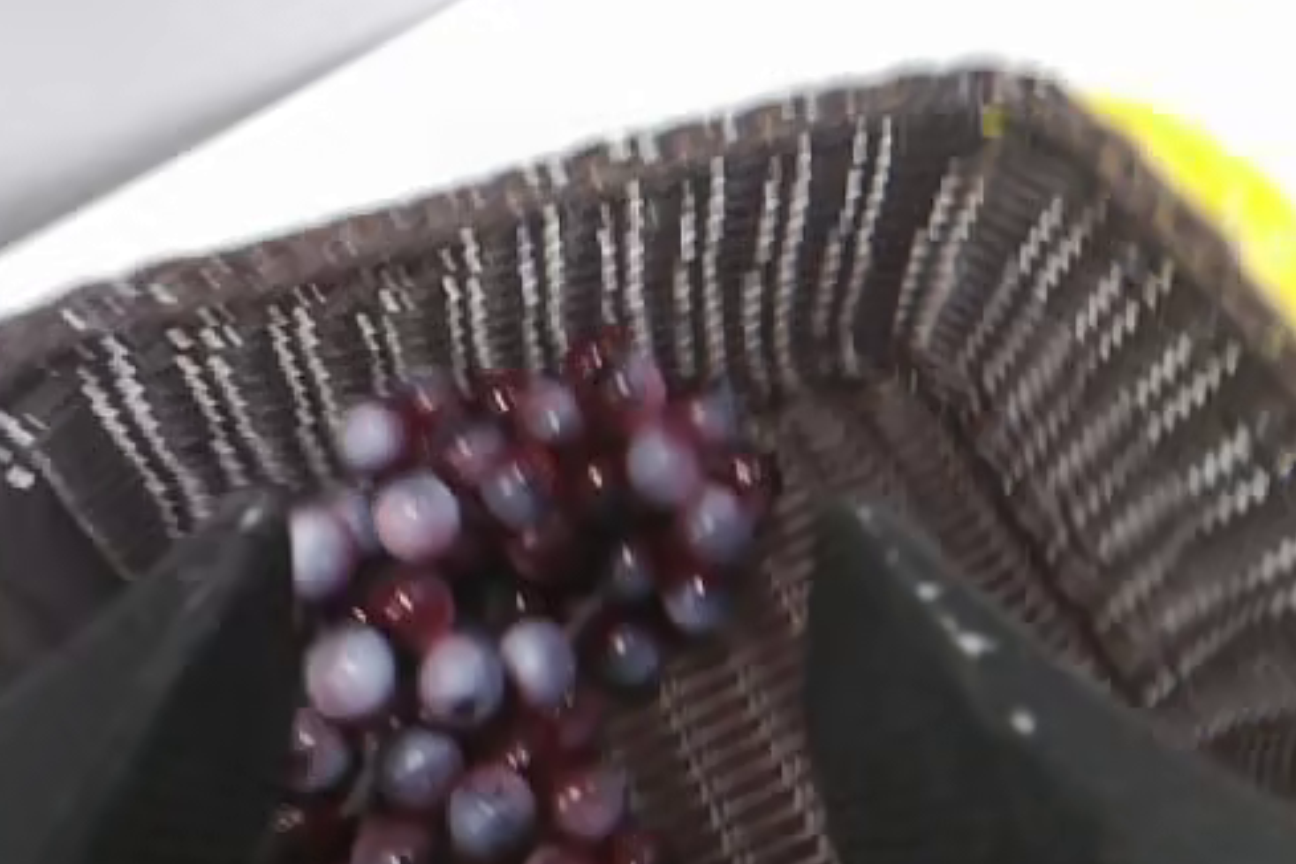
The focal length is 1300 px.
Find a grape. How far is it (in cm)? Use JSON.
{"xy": [518, 629], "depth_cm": 34.0}
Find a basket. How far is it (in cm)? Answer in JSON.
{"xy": [785, 231], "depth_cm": 36.4}
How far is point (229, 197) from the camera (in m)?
0.433
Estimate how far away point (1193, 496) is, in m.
0.333
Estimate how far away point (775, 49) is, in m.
0.495
